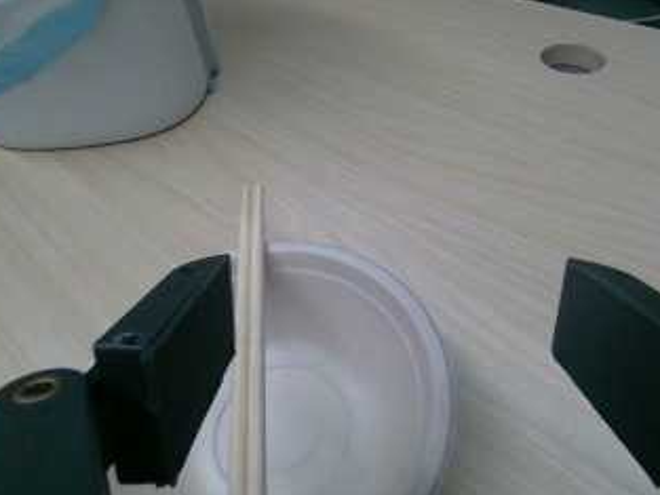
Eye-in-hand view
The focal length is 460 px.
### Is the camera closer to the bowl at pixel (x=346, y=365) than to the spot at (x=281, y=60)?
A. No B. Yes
B

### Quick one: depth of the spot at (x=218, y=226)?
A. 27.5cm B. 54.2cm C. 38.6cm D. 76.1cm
A

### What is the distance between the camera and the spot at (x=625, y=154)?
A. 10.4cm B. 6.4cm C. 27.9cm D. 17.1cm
C

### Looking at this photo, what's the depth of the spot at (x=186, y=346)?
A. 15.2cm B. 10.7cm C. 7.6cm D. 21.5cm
C

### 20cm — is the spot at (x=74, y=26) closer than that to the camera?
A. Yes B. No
B

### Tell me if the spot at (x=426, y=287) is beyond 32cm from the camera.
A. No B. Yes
A

